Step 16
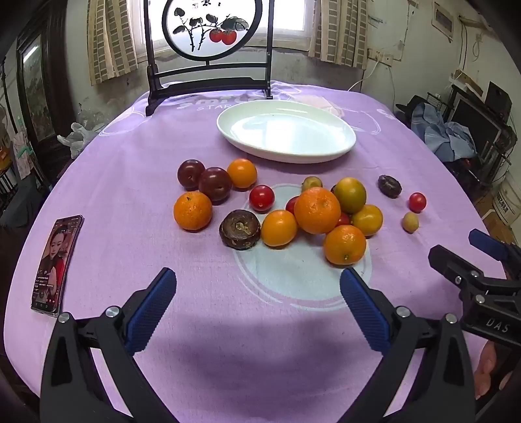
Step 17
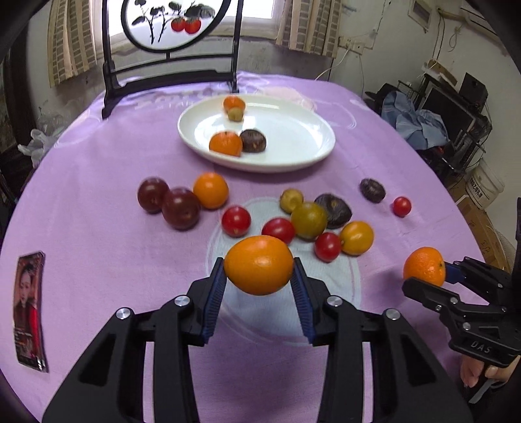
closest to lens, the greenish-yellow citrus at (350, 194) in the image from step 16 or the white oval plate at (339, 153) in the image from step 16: the greenish-yellow citrus
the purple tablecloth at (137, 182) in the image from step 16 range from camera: 264 millimeters
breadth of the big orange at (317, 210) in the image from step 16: 44 millimeters
